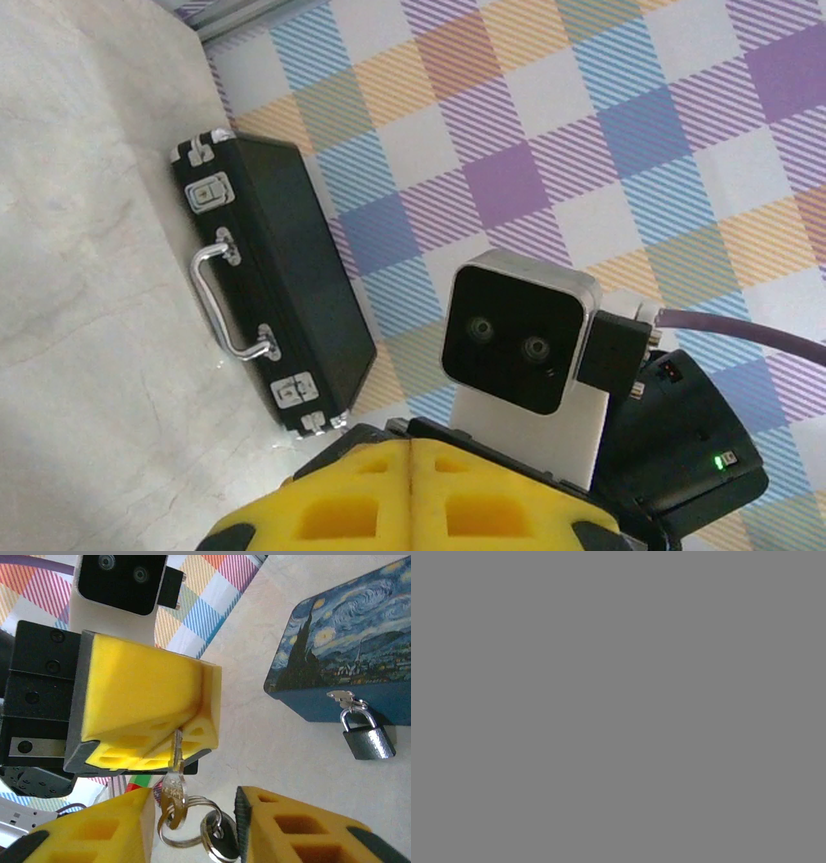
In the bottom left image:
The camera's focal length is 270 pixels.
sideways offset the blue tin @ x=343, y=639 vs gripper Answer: right: 13.3 cm
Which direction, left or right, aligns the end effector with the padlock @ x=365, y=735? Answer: right
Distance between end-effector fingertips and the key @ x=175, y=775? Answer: 1.4 cm
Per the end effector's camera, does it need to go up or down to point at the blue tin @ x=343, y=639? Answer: up
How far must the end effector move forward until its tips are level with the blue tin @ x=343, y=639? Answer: 16.8 cm
